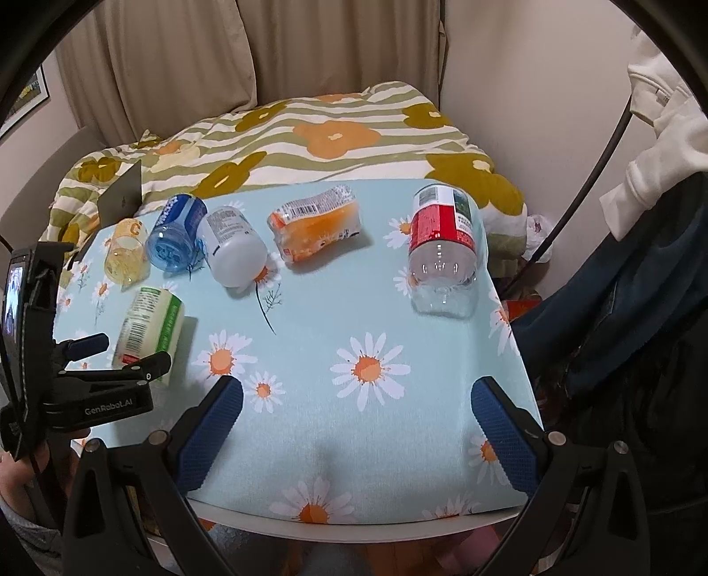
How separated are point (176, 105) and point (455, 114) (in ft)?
5.045

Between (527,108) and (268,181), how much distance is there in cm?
82.8

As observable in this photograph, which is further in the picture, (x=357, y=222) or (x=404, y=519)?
(x=357, y=222)

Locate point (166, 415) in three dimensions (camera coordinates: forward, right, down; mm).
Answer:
(197, -181, 108)

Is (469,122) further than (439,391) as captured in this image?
Yes

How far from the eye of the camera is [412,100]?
3.034ft

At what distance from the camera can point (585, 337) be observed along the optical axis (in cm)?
25.8

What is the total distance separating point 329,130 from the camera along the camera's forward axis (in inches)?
32.34

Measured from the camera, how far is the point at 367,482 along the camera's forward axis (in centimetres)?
17.0

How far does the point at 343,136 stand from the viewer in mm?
799

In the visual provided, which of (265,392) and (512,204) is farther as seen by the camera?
(512,204)

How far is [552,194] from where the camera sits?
0.585 meters

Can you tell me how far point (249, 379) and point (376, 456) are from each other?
12.4 centimetres

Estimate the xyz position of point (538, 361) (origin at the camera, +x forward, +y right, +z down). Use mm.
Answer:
(337, 279, 90)

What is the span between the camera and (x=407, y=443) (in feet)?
0.610

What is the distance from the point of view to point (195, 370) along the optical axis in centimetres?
22.3

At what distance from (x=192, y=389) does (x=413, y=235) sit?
25.3 centimetres

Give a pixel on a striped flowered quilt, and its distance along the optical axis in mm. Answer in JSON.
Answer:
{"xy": [332, 129], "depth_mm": 828}
